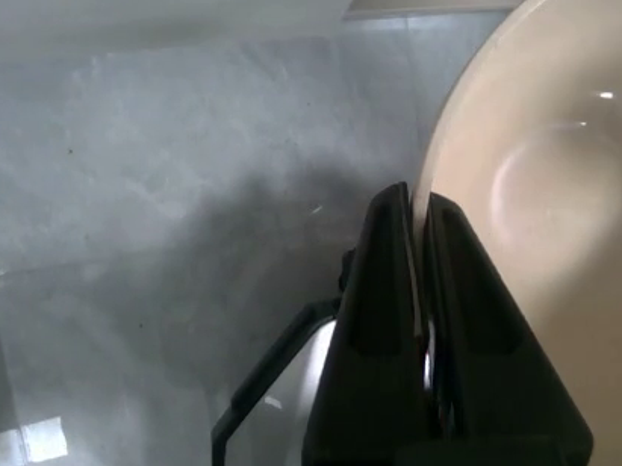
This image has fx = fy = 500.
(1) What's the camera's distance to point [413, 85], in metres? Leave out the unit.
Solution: 0.688
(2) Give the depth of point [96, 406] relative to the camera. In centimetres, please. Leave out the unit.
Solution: 70.5
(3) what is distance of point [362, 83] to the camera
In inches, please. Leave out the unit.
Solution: 26.8
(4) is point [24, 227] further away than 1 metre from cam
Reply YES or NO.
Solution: NO
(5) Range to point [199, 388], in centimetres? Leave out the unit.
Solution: 71.1
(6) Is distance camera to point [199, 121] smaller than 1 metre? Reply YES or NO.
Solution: YES
